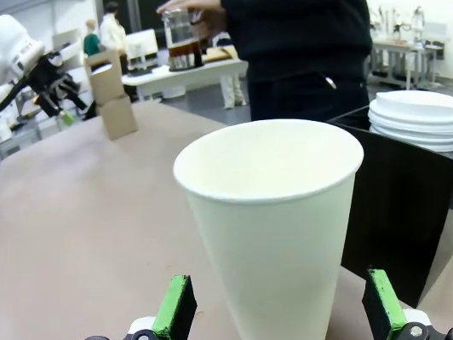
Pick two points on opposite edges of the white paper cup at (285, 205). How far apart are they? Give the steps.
Physical size ≈ 12.2 cm
Endpoints: (252, 123), (330, 313)
Apparent size = √((330 - 252)² + (313 - 123)²) = 205 px
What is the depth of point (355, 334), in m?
0.229
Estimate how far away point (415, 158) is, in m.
0.190
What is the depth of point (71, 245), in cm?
36.2
